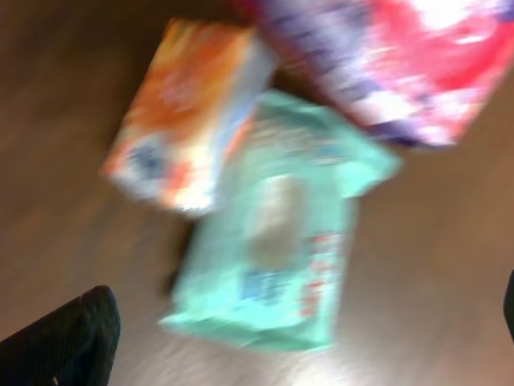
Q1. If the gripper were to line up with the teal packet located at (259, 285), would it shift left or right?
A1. Should be left.

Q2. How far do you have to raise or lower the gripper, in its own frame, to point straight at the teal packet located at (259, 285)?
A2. You'd move 4.8 cm down.

